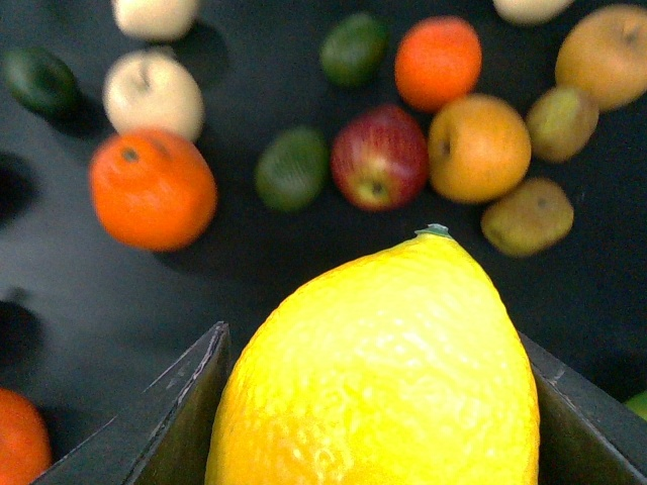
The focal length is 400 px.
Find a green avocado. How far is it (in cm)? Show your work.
Location: (38, 80)
Opposite edges: (19, 102), (61, 59)
Apparent span = √((61 − 19)² + (102 − 59)²) = 60 px
Physical span ≈ 5.5 cm
Distance = focal length × physical span ÷ apparent span = 400 × 5.5 ÷ 60 = 36.7 cm
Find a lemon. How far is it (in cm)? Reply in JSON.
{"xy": [387, 374], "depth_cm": 6.5}
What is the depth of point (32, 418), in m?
0.265
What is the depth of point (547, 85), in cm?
40.8
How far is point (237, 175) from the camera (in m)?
0.371
